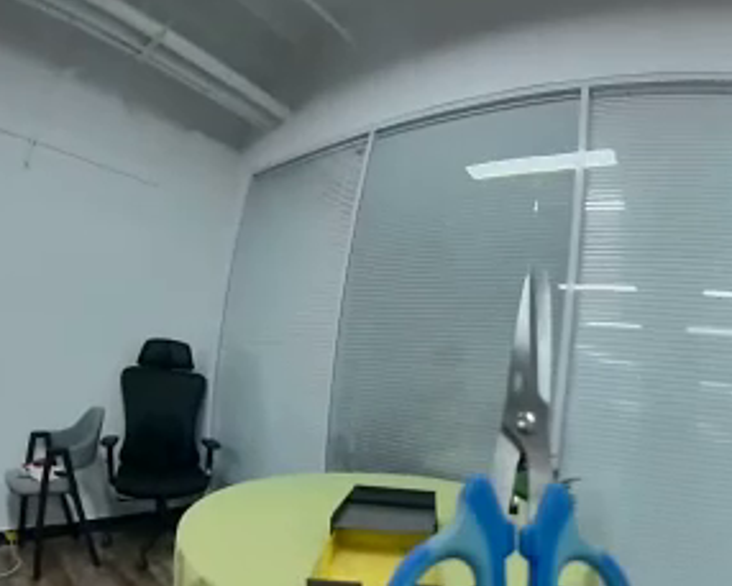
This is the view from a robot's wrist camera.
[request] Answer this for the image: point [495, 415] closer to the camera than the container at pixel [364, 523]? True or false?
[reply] false
